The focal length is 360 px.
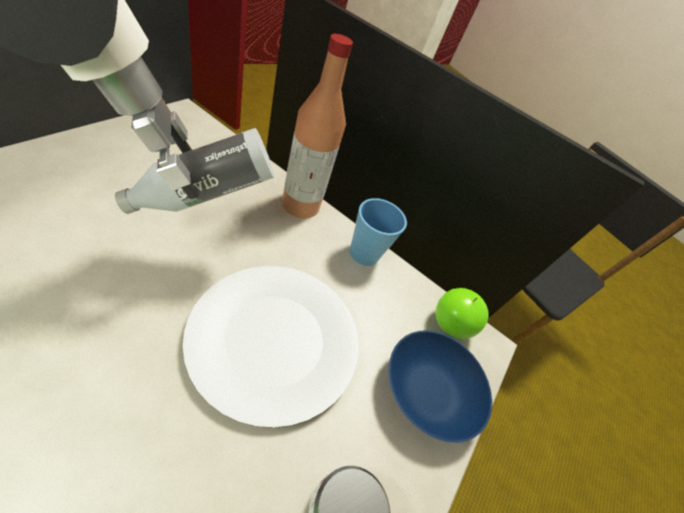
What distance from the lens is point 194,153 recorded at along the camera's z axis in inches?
16.76

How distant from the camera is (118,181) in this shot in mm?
607

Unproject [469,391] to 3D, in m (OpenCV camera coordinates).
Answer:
(0.187, 0.196, 0.519)

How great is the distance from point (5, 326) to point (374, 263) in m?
0.513

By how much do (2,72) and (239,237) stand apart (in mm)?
416

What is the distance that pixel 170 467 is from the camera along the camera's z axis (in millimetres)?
382

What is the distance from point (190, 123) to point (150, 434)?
24.14 inches

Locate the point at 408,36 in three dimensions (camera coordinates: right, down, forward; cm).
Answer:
(36.4, -120.9, 195.2)

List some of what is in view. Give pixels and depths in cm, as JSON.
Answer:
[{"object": "cup", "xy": [372, 239], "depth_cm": 57.5}, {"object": "bowl", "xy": [440, 386], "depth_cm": 52.5}, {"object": "plate", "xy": [270, 346], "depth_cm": 49.2}, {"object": "bottle", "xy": [206, 174], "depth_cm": 42.2}]

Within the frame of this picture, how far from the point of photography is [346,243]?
26.03 inches

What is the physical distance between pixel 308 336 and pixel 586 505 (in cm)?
151.4

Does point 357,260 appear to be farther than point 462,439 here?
Yes

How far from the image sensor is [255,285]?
1.770 ft

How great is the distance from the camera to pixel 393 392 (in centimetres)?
46.2

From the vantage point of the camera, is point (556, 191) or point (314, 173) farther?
point (556, 191)

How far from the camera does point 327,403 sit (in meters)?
0.454

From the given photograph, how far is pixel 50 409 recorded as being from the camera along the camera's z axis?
0.385 metres

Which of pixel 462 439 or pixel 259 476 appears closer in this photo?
pixel 259 476
